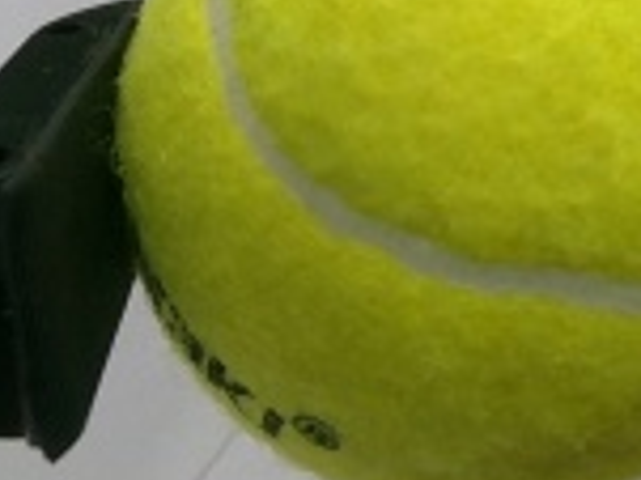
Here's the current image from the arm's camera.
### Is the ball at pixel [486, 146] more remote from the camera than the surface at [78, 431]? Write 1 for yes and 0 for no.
0

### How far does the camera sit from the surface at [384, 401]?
7.8 cm.

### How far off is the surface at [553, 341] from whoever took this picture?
7.3 cm.

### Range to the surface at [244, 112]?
7.7 cm.

